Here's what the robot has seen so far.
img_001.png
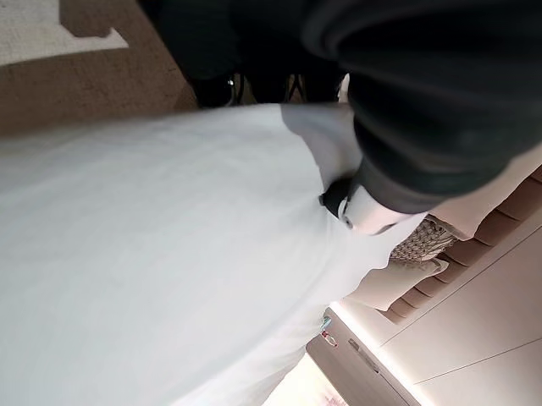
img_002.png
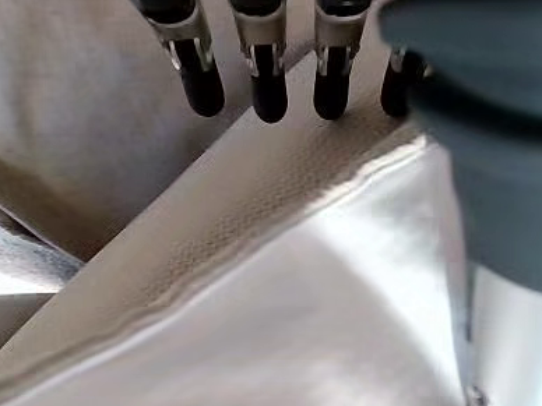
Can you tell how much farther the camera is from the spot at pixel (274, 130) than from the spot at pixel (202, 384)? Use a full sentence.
In this image, the spot at pixel (274, 130) is behind the spot at pixel (202, 384) by roughly 0.042 m.
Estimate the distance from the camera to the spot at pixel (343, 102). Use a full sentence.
Along the camera's viewing axis, the spot at pixel (343, 102) is 0.164 m out.
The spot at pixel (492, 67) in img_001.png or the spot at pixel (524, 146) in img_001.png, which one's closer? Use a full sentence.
Out of the spot at pixel (524, 146) in img_001.png and the spot at pixel (492, 67) in img_001.png, closest to the camera is the spot at pixel (492, 67) in img_001.png.
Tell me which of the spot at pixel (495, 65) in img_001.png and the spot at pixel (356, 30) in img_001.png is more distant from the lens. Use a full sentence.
Of the spot at pixel (495, 65) in img_001.png and the spot at pixel (356, 30) in img_001.png, the camera is farther from the spot at pixel (356, 30) in img_001.png.
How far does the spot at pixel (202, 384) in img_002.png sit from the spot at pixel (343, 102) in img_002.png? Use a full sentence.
The spot at pixel (343, 102) in img_002.png and the spot at pixel (202, 384) in img_002.png sit about 0.113 m from each other.
